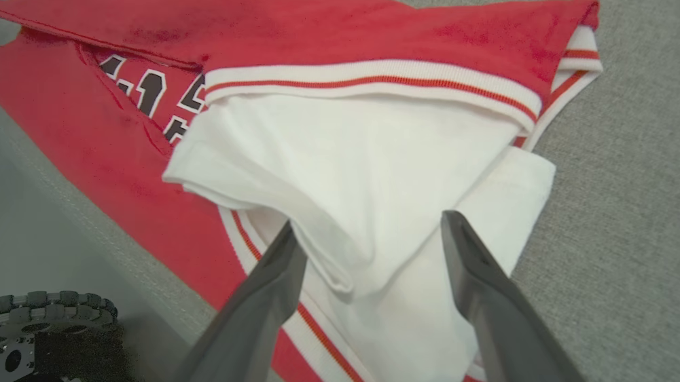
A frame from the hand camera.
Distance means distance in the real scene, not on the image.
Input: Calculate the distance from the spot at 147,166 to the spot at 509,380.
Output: About 7 inches apart.
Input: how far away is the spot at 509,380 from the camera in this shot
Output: I'd say 2 inches.
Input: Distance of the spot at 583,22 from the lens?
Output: 5 inches, roughly.
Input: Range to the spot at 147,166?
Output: About 7 inches from the camera.
